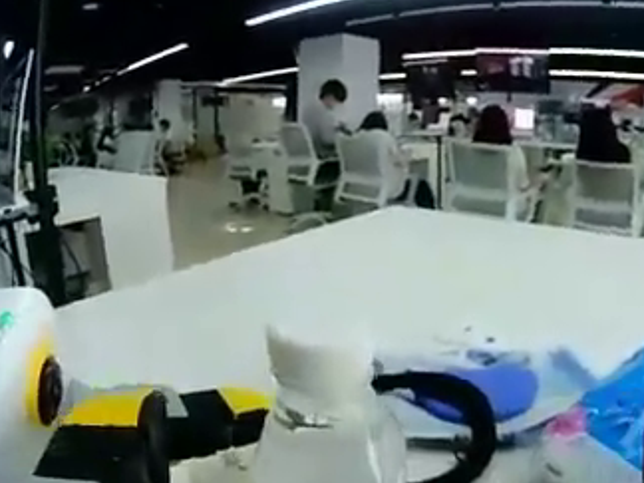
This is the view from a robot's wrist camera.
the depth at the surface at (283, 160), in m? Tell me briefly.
The distance between the lens and the surface at (283, 160) is 3.897m.

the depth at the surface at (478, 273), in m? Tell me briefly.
The distance between the lens and the surface at (478, 273) is 0.657m.

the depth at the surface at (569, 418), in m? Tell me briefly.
The distance between the lens and the surface at (569, 418) is 0.223m.

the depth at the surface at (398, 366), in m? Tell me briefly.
The distance between the lens and the surface at (398, 366) is 0.379m.

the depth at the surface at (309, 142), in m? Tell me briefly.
The distance between the lens and the surface at (309, 142) is 3.613m.

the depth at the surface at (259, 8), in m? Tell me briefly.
The distance between the lens and the surface at (259, 8) is 4.866m.

